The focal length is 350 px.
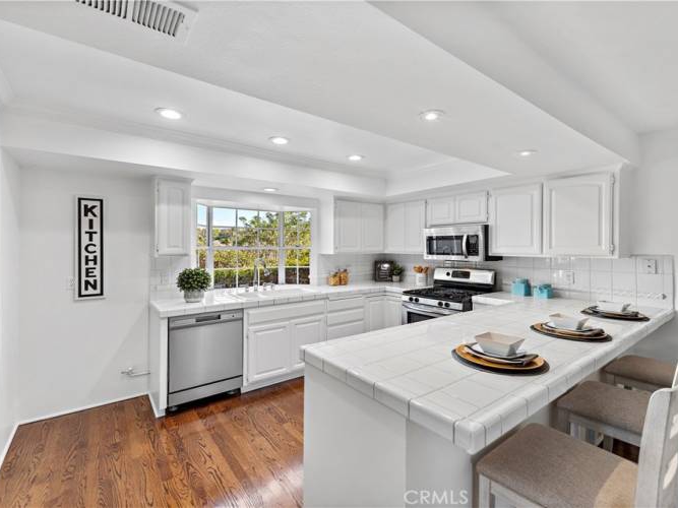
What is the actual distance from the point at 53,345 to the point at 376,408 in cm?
289

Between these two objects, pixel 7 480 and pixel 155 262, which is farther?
pixel 155 262

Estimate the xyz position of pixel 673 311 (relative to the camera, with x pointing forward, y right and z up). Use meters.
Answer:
(2.55, 2.47, -0.42)

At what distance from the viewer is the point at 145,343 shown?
3241 millimetres

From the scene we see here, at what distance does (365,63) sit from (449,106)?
1.77ft

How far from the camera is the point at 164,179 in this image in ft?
9.93

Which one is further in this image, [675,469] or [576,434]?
[576,434]

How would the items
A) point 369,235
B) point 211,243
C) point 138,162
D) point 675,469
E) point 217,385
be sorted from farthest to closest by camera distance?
point 369,235 > point 211,243 > point 217,385 > point 138,162 > point 675,469

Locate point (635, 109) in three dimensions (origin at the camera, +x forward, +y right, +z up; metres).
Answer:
(2.22, 1.91, 0.93)

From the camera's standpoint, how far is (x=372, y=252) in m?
4.54

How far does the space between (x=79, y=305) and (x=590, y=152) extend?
400 cm

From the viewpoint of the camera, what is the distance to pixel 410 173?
3.88 meters

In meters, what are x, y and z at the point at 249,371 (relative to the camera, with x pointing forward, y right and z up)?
(3.21, -0.81, -1.07)

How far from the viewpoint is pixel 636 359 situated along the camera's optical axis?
2.28 metres

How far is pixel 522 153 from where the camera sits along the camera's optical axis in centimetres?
231

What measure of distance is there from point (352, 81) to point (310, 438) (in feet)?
5.14

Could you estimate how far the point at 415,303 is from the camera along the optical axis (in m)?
3.69

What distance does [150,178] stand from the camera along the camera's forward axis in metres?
3.09

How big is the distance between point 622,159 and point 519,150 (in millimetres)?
844

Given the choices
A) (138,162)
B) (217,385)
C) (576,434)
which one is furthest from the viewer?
(217,385)

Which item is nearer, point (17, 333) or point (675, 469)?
point (675, 469)

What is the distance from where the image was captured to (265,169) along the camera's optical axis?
3.19 meters

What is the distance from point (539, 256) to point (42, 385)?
168 inches
